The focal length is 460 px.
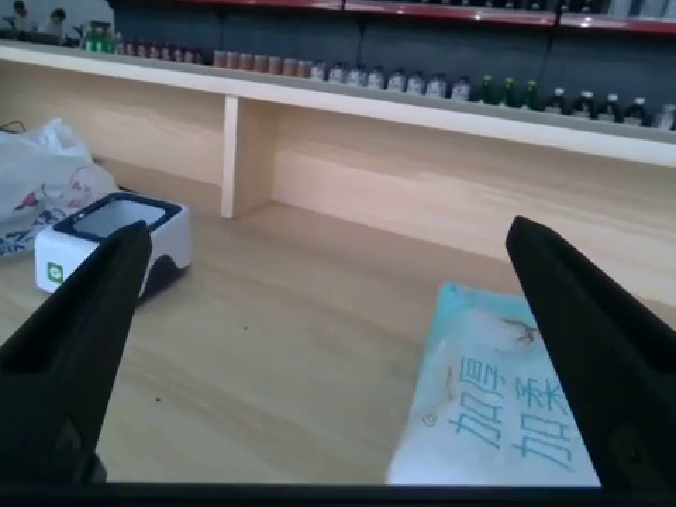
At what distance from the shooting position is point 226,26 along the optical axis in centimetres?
230.2

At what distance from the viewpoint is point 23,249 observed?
0.425m

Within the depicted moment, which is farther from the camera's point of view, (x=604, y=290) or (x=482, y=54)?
(x=482, y=54)

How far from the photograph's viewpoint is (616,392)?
0.283ft

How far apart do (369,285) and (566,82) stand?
173.4 centimetres

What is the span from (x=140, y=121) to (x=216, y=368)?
20.78 inches

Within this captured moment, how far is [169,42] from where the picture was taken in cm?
241.1

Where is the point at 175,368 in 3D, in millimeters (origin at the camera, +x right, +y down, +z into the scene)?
(-131, 92, 357)

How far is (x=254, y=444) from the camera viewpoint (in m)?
0.305

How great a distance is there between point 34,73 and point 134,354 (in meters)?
0.703

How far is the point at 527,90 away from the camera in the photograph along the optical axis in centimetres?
186.2

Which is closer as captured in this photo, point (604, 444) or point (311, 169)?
point (604, 444)

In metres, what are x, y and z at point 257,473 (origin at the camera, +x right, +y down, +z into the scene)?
(-0.051, 0.139, 0.284)

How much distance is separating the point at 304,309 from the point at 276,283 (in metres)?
0.052

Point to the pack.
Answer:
(490, 396)

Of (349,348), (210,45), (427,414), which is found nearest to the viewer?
(427,414)

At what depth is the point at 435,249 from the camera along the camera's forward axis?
0.567 metres

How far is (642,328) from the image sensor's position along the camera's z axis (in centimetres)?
9.1
